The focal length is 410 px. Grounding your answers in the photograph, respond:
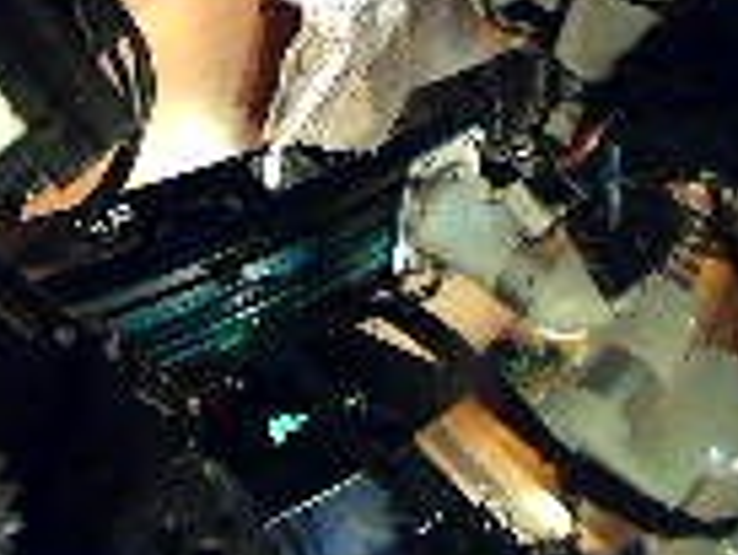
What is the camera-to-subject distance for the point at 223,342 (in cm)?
42.2

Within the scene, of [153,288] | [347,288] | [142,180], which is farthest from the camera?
[347,288]

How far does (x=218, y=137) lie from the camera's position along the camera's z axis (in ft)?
0.656

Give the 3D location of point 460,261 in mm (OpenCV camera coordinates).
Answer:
(95, -13, 465)

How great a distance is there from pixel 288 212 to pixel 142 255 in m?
0.133

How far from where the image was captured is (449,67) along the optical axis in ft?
0.982

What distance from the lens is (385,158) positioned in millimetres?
427

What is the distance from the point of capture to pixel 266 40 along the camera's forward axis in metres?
0.179

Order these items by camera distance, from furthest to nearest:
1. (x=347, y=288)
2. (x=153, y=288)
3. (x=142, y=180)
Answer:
(x=347, y=288)
(x=153, y=288)
(x=142, y=180)

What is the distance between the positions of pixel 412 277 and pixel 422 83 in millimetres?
304

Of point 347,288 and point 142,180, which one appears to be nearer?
point 142,180

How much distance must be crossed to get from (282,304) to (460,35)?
0.998 ft

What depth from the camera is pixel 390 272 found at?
1.757ft

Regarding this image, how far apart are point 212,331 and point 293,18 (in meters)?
0.309

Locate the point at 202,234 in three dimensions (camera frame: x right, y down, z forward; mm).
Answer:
(-140, -31, 341)

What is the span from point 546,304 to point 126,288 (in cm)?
36.5

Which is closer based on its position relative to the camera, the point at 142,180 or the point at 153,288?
the point at 142,180

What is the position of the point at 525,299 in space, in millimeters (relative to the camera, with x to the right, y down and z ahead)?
(149, 30, 423)

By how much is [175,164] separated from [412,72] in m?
0.178

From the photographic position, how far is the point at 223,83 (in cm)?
18.0

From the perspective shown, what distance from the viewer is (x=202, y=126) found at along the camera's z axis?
0.619 ft

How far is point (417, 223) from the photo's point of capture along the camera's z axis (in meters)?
0.482
